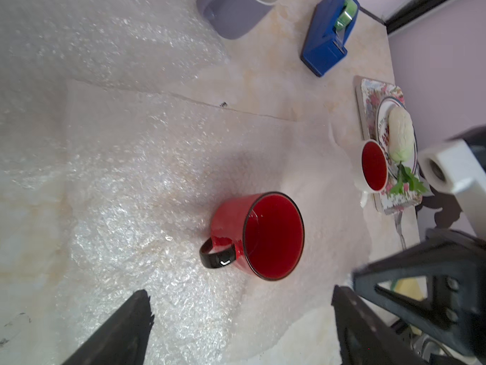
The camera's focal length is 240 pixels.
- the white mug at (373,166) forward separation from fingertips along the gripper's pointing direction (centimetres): 32.4
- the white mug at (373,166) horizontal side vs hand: right
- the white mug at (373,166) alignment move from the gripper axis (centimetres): right by 24.4, down by 9.6
